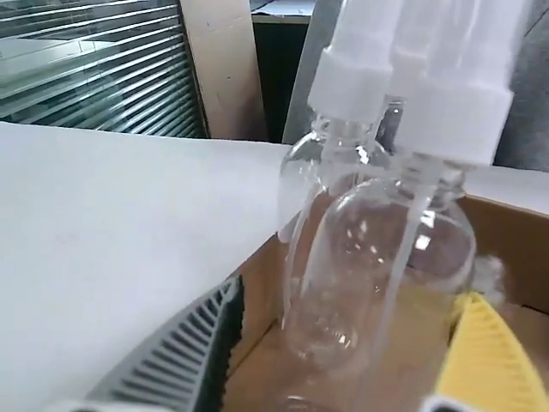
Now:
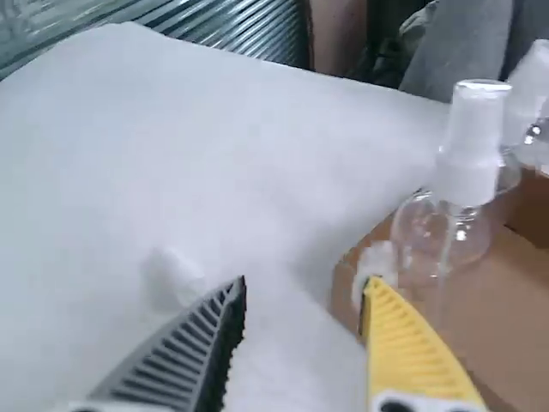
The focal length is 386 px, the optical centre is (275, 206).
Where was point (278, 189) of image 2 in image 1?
[106, 281]
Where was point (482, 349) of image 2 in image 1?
out of view
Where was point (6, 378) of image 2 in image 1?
out of view
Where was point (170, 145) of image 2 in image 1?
out of view
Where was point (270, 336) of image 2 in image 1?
out of view
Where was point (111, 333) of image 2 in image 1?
out of view
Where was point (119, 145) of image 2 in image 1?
out of view
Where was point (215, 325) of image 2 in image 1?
on the gripper
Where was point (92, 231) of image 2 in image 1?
out of view
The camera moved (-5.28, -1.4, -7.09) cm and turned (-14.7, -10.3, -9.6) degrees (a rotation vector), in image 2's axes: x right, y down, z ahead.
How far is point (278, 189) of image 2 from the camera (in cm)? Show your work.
Match in image 1: (106, 281)
Lens distortion: small
With the camera's turn undone = (106, 281) rotated by (14.7, 10.3, 9.6) degrees = (183, 158)
Disparity in x = 183 - 278 = -95 px
Pixels from centre = 183 - 275 = -92 px
Depth = (focal length · move right - pixels from centre · move ahead) / disparity = (386 · (-5.28) - (-92) · (-7.09)) / (-95) = (-2038.08 - 652.28) / (-95) = -2690.36 / (-95) = 28.3 cm
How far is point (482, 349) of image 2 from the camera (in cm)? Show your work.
Match in image 1: out of view, so can't triangulate
Estimated depth ≈ 21.0 cm
